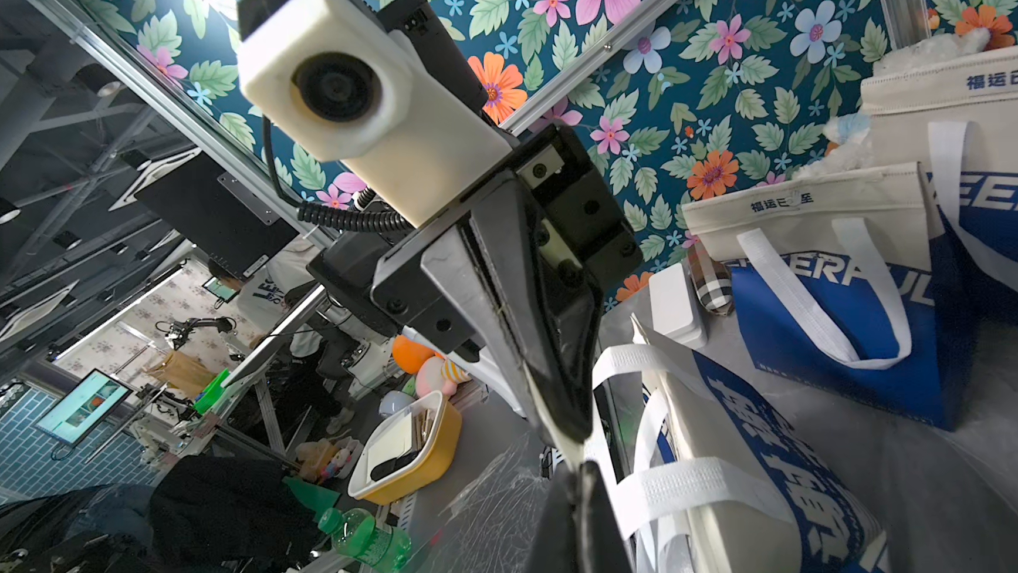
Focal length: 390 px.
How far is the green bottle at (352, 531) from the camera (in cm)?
65.0
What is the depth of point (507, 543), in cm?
58.8
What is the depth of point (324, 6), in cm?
10.3
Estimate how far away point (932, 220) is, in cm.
28.4
